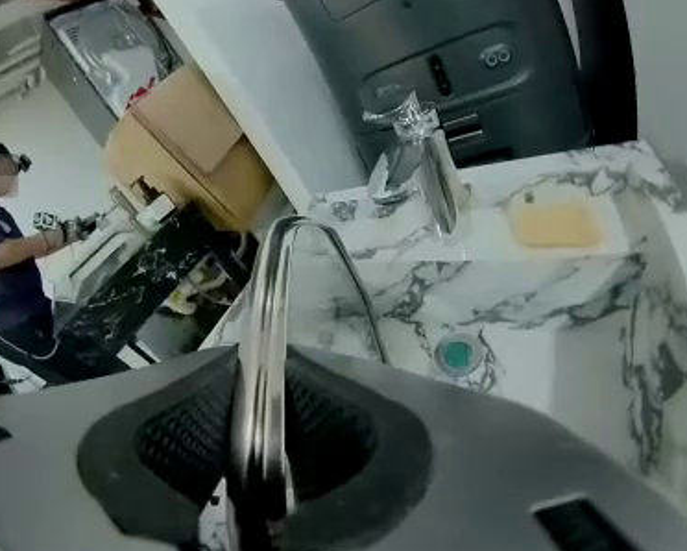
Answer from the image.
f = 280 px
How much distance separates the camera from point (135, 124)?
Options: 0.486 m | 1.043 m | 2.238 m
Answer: 0.486 m
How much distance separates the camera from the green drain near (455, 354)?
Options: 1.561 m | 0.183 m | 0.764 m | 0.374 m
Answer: 0.374 m
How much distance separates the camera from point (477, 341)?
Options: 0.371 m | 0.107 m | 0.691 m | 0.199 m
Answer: 0.371 m
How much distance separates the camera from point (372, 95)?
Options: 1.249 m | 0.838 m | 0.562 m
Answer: 0.562 m
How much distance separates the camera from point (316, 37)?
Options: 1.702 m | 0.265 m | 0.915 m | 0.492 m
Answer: 0.492 m
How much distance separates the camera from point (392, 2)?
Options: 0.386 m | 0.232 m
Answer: 0.386 m
